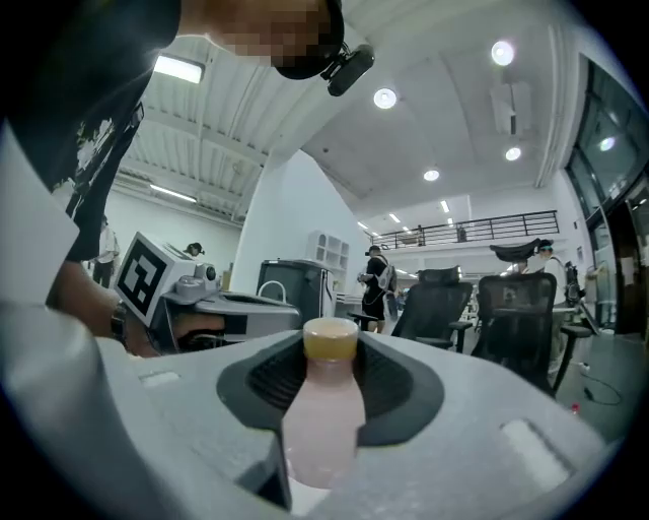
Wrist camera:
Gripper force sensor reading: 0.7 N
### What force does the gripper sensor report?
0.7 N

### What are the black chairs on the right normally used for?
Sitting on

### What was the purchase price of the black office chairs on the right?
The price of the chairs cannot be determined from the photo.

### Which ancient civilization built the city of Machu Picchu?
The Inca civilization

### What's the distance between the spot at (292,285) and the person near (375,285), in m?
1.34 meters.

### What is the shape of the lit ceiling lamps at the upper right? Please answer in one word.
Round

